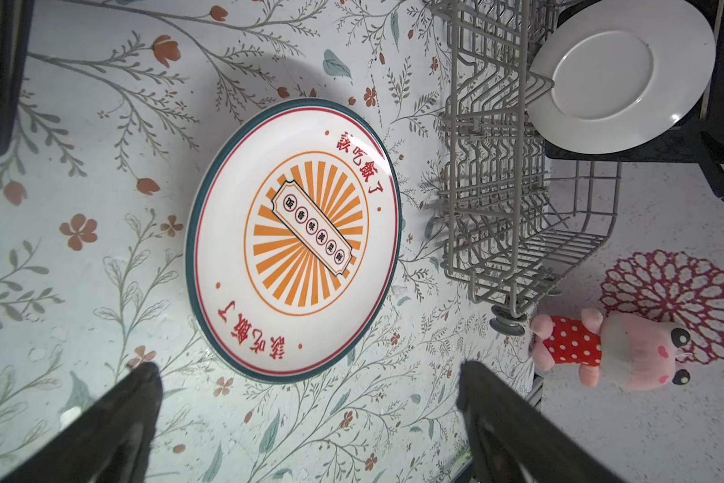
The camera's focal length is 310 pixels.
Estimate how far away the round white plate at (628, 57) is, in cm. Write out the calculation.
Real size ~ 15.9 cm
Edges: (579, 12), (661, 133)
Size in the image = sqrt((661 - 579)**2 + (133 - 12)**2) = 146 px
Distance = focal length * real size / size in the image = 310 * 15.9 / 146 = 33.8 cm
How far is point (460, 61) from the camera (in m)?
0.34
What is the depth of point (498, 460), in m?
0.08
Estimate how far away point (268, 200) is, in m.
0.20
